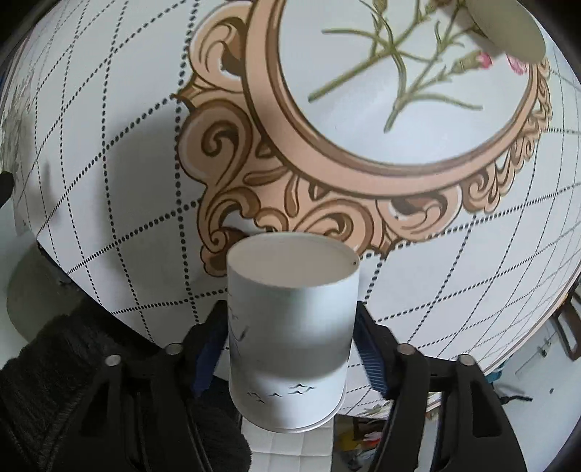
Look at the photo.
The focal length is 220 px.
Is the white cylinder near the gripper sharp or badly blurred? Fairly sharp
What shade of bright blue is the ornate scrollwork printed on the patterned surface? The scrollwork isn't blue; it is brown or tan.
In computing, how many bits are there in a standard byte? A standard byte has eight bits.
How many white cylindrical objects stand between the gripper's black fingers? Just one
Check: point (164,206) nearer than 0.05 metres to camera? No.
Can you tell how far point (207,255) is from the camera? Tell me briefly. The distance between the lens and point (207,255) is 0.109 metres.
